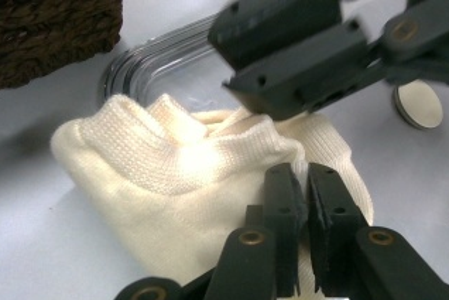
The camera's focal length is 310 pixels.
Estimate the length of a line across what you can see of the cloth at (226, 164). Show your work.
Real size ~ 7.0 cm
Edges: (96, 207), (333, 129)
Apparent size = sqrt((333 - 96)**2 + (207 - 129)**2) = 250 px
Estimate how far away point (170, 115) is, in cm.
8.2
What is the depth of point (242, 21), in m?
0.085
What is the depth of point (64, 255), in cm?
9.9
